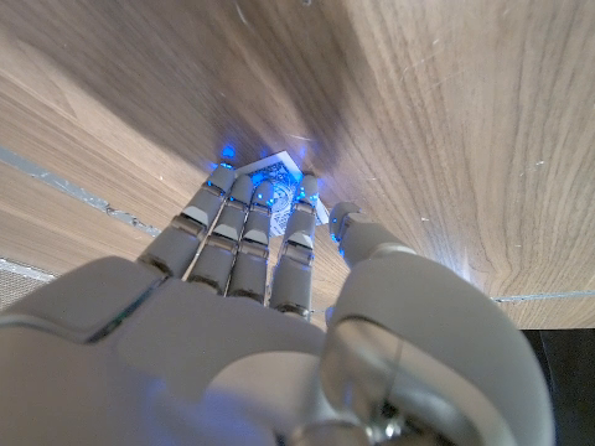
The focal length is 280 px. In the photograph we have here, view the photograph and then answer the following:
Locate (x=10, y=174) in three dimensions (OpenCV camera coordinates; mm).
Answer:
(-168, -27, 146)

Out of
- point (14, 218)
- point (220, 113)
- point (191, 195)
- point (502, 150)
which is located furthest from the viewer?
point (14, 218)

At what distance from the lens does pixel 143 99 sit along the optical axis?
0.370ft

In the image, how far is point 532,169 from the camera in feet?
0.495

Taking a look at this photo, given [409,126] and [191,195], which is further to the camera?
[191,195]

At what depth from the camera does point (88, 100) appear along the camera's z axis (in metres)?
0.112

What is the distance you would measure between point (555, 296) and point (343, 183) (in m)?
0.277

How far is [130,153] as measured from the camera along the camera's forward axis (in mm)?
136

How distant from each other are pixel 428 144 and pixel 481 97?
2.5 centimetres

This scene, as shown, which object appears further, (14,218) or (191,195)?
(14,218)

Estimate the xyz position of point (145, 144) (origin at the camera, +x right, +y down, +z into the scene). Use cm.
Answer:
(-7.6, -3.6, 13.2)

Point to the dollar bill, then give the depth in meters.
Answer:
[280, 174], 0.146 meters

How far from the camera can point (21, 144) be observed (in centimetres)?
13.0

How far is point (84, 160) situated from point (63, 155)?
10 mm

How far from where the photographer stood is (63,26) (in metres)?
0.090

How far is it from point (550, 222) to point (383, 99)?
0.148 m

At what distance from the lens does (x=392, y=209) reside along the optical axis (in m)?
0.178

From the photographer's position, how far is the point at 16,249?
0.226 meters
